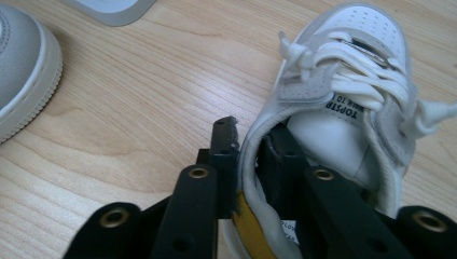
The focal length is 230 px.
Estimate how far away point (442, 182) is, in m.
0.134
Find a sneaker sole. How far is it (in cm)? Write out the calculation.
Pixel: (23, 109)
Opposite edges: (14, 134), (52, 35)
Size in the image = sqrt((52 - 14)^2 + (134 - 35)^2) = 106 px
Physical size ≈ 6.5 cm
Depth = focal length * physical size / size in the image = 230 * 6.5 / 106 = 14.1 cm
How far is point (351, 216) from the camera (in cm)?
5.5
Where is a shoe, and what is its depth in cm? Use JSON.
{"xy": [30, 56], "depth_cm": 13.2}
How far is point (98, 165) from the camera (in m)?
0.137
